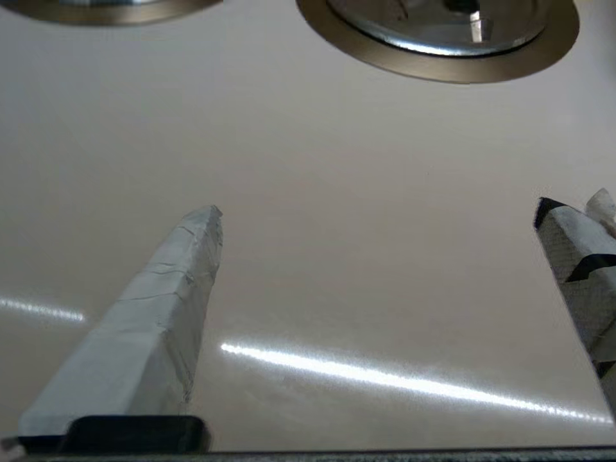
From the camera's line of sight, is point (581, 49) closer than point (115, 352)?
No

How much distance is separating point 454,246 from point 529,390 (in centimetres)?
9.5

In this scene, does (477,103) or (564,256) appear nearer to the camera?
(564,256)

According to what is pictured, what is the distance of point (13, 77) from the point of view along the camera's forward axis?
34.3 centimetres

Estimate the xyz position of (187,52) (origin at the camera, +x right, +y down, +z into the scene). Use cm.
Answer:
(-10.4, -15.5, 37.0)

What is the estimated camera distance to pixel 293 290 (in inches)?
9.82

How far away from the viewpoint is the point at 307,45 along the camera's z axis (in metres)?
0.386

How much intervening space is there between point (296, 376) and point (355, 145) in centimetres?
17.2

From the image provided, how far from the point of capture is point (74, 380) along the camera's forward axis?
0.226 feet

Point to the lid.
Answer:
[423,22]

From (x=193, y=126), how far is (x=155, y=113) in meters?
0.032

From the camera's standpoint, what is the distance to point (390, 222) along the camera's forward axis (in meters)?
0.272

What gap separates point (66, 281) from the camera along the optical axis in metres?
0.253

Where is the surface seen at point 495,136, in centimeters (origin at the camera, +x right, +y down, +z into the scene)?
(15.1, -7.6, 31.9)

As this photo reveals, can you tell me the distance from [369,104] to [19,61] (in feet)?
0.931

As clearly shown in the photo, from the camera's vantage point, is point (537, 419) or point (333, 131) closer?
point (537, 419)

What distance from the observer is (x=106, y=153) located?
0.300 meters

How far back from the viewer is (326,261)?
0.848 ft
